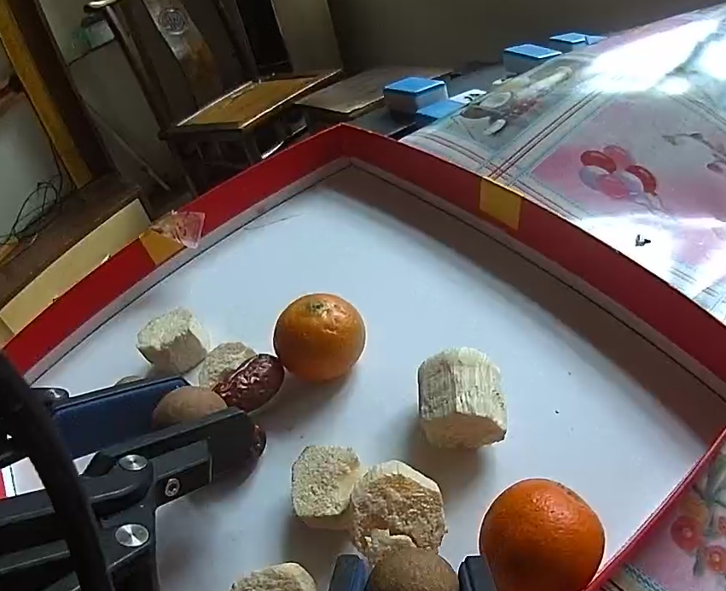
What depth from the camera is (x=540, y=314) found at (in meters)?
0.204

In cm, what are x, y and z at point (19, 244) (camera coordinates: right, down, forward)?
(-127.6, -28.0, 167.9)

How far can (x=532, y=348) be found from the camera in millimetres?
192

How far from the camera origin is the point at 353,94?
1.334m

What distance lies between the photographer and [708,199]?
25.4 centimetres

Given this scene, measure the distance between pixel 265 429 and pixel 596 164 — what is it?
0.231m

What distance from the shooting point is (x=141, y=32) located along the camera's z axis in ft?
4.543

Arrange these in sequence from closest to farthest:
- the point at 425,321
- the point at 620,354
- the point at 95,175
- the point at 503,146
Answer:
the point at 620,354
the point at 425,321
the point at 503,146
the point at 95,175

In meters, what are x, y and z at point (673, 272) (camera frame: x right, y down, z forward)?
(0.145, -0.019, 0.220)

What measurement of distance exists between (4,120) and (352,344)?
1.992 m

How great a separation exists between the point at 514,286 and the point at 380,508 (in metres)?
0.123

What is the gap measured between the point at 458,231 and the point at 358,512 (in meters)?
0.160

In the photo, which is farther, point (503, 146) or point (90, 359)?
point (503, 146)

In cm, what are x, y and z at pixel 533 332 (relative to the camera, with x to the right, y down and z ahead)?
(6.6, 1.3, 19.8)

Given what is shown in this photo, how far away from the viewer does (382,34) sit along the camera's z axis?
5.747ft

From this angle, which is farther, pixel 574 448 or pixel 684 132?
pixel 684 132

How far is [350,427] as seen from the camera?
7.14 inches

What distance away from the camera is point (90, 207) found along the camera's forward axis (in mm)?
1665

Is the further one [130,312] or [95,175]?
[95,175]

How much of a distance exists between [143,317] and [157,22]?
1.515 metres

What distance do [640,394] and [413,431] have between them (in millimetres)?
84

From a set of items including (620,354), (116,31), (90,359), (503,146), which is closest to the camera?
(620,354)

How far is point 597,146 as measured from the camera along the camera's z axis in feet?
0.933
